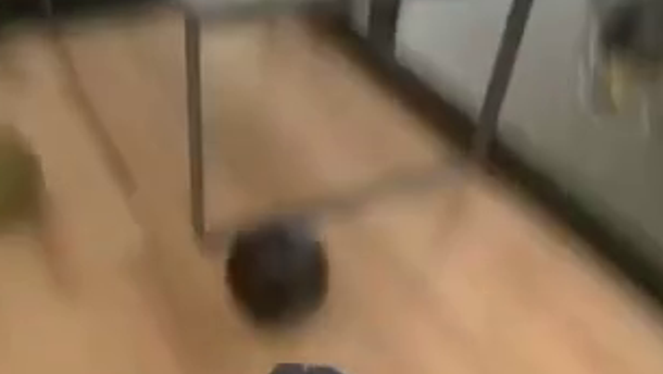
(1) If you stretched a string from the surface at (x=468, y=177) straight to the surface at (x=198, y=133), how long would it be?
Solution: 8 inches
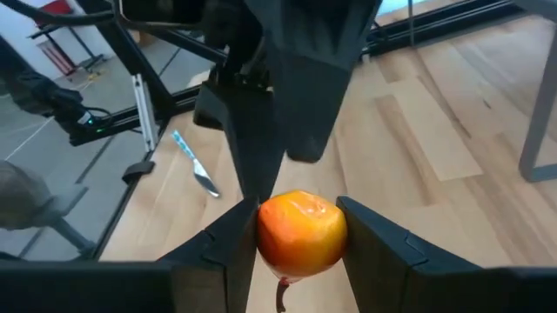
(2) If you stretched a string from the surface at (x=551, y=127) straight to the surface at (x=231, y=77), how long would it be?
Solution: 13 inches
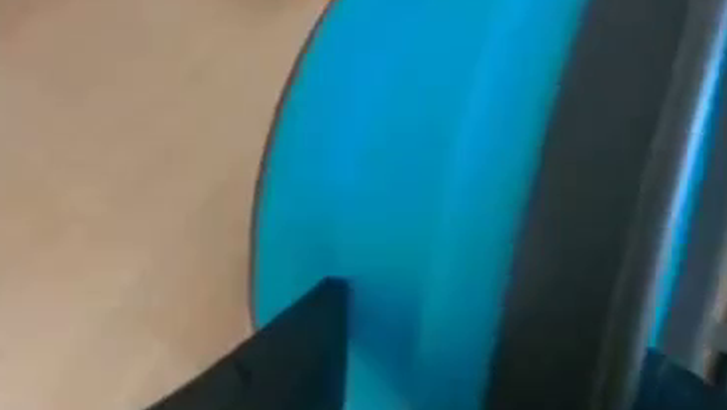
(3) If you stretched a string from the surface at (x=694, y=4) straight to the surface at (x=407, y=391), how long would it be?
Solution: 2 inches
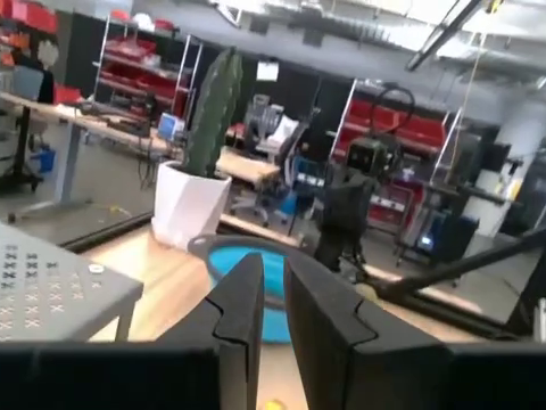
(4) If you stretched a string from the surface at (x=91, y=202) straight to the surface at (x=209, y=114), how long would it be?
Solution: 109 inches
